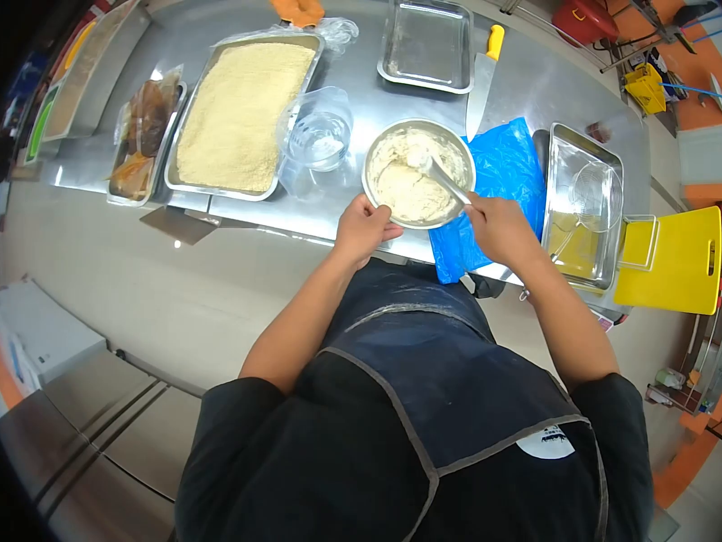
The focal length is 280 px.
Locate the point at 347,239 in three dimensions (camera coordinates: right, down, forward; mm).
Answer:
(-19, -45, 397)

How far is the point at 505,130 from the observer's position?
1.565 ft

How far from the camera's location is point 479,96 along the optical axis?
1.565ft

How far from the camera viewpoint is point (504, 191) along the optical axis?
499mm

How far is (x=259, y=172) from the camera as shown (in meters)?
0.481

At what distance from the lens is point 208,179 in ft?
1.567

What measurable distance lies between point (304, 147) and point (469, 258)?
0.391 meters

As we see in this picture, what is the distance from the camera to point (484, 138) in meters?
0.489

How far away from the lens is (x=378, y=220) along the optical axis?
1.366 ft

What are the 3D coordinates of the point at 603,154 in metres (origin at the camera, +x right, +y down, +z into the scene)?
(0.638, -0.324, 0.476)

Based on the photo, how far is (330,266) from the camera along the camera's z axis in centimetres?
38.2

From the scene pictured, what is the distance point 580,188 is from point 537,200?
150mm

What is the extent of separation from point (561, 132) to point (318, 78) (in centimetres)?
62.9

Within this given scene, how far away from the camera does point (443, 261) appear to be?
53.4 cm

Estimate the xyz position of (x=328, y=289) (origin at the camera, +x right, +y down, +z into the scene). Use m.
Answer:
(-0.045, 0.025, 0.382)

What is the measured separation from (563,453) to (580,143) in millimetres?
738
